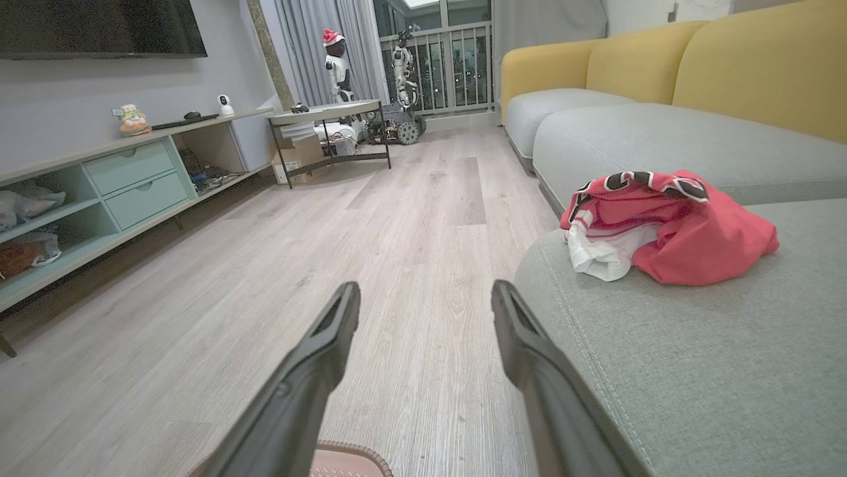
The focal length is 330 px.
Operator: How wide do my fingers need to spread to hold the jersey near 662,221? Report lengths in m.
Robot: 0.111
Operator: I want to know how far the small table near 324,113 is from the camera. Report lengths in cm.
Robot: 219.3
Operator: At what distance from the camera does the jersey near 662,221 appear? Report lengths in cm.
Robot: 36.2
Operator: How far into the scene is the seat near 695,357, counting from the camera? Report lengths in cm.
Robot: 27.1
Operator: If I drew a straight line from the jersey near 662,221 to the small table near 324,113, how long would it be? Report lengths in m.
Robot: 2.205
